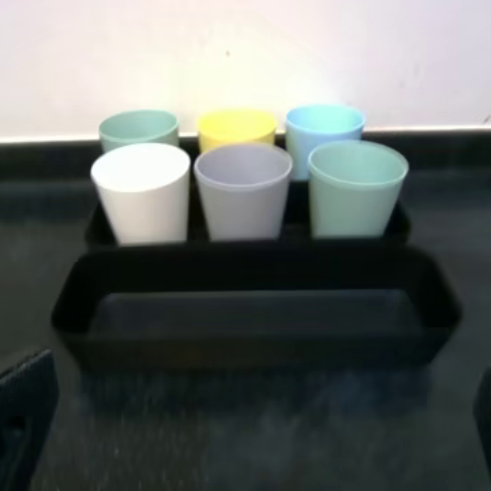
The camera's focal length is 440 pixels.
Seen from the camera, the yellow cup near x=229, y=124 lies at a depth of 42.0 cm.
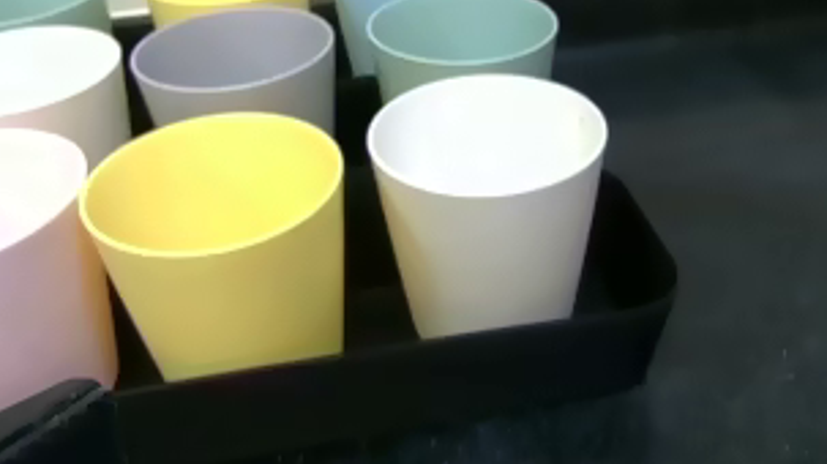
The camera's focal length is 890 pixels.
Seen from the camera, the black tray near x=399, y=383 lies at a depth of 26.6 cm.
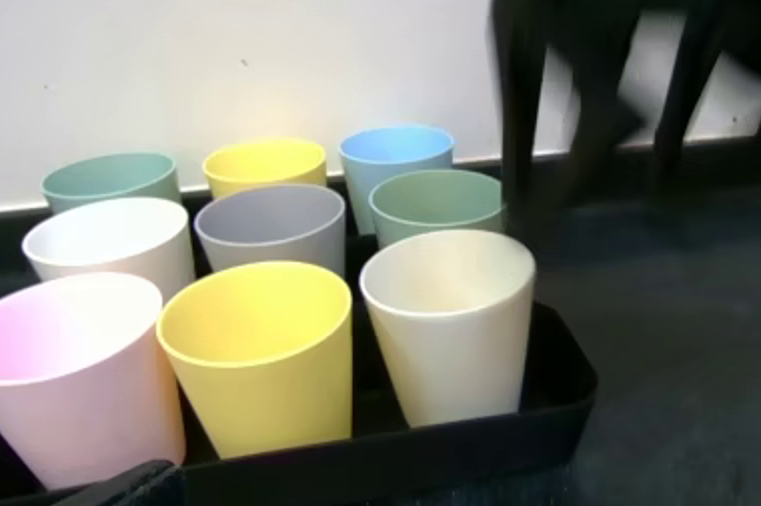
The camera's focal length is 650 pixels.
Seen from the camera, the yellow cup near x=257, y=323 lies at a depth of 28.4 cm.
